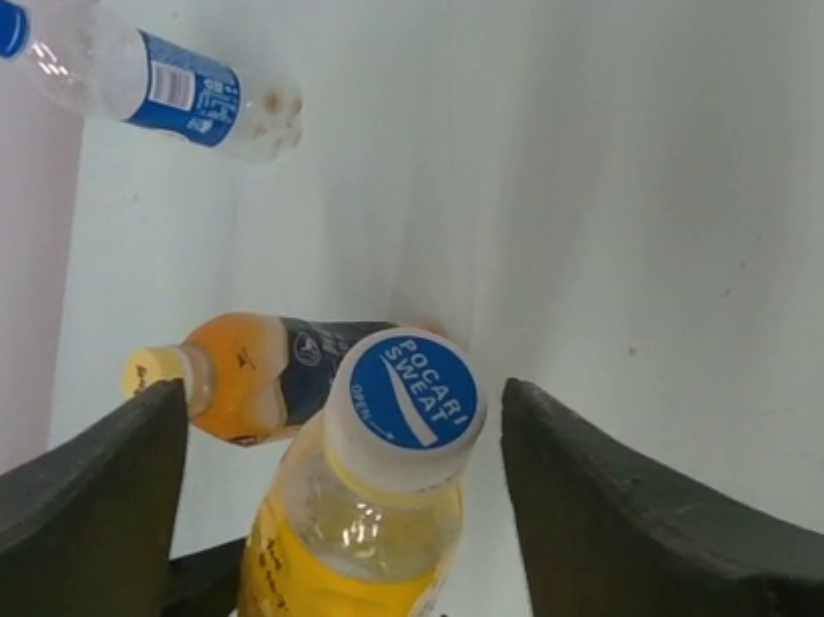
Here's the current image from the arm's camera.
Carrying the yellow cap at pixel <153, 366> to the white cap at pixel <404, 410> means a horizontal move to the right in the frame.
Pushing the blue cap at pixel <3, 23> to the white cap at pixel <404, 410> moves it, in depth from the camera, closer
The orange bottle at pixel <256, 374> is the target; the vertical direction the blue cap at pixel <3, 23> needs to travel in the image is down.
